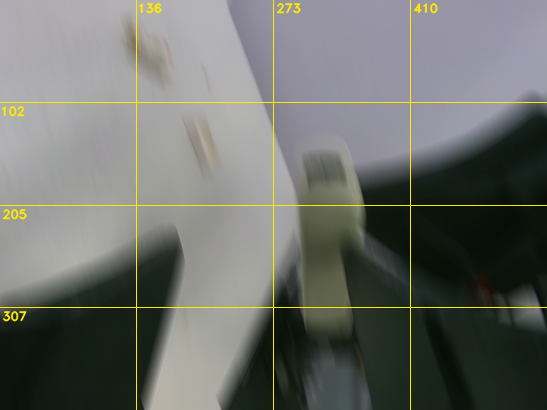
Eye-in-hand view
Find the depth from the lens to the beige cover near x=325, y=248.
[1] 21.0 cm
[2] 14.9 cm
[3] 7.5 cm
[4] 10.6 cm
2
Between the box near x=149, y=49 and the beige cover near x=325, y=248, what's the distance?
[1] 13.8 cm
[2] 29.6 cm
2
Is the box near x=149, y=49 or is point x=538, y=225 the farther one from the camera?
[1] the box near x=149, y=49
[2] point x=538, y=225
1
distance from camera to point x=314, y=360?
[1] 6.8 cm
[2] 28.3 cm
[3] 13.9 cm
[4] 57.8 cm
4
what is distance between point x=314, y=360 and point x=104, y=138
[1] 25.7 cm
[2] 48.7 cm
2
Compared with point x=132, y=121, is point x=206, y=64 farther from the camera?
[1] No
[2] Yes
2
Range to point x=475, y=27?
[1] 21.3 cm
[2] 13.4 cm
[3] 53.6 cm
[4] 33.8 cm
3
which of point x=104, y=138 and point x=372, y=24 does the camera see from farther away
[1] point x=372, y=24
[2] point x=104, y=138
1
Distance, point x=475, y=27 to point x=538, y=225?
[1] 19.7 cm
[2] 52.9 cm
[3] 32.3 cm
2
